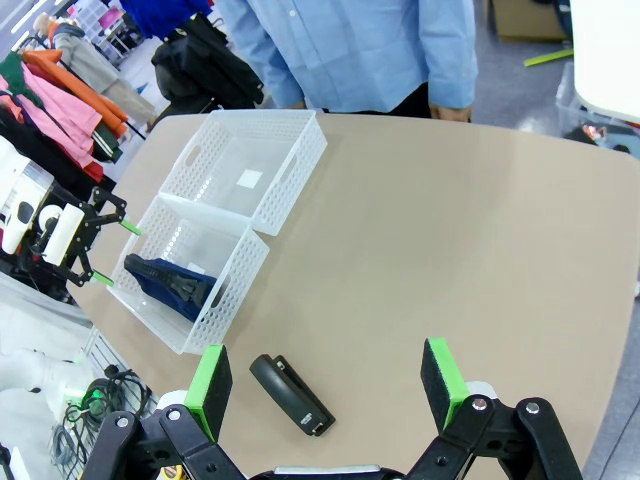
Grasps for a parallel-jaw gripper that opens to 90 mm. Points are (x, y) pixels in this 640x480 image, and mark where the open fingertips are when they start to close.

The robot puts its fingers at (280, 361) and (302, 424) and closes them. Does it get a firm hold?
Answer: No

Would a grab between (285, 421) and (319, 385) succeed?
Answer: Yes

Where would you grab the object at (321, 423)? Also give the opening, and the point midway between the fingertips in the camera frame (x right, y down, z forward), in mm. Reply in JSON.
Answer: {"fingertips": [[261, 398], [322, 385]], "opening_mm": 88, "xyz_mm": [-37, 180, 425]}

